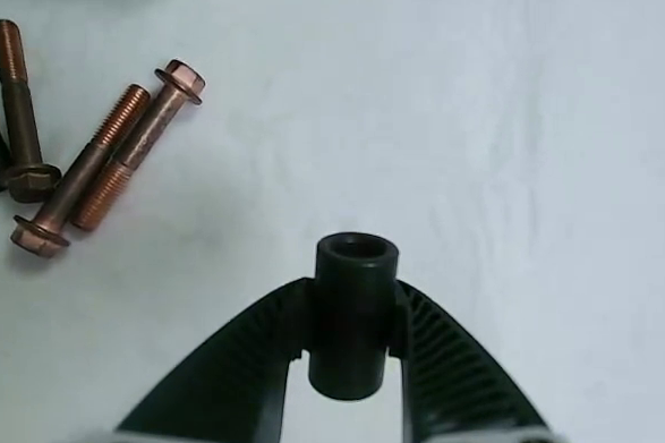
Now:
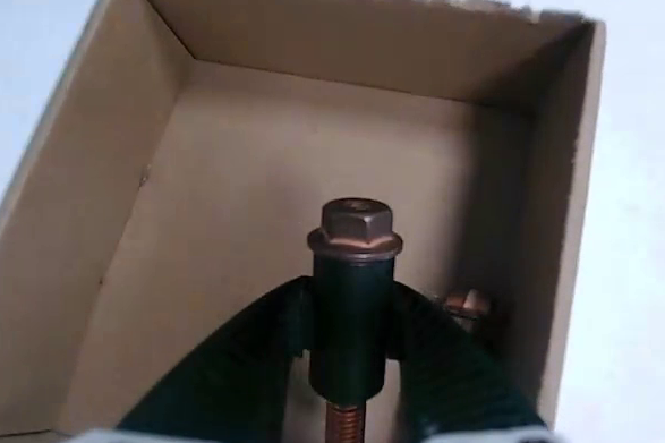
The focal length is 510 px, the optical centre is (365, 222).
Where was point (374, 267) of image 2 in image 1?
moved
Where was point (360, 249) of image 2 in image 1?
moved
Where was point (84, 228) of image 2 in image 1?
out of view
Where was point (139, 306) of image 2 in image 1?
out of view
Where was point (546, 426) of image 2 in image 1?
on the gripper
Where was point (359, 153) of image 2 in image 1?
out of view
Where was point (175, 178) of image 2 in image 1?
out of view
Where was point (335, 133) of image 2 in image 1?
out of view
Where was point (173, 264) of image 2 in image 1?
out of view
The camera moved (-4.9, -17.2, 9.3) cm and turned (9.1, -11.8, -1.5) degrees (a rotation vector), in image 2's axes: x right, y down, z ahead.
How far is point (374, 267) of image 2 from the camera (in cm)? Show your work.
In image 1: it moved, so can't triangulate
Depth ≈ 12.3 cm
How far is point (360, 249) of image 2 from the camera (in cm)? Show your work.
In image 1: it moved, so can't triangulate
Depth ≈ 12.1 cm
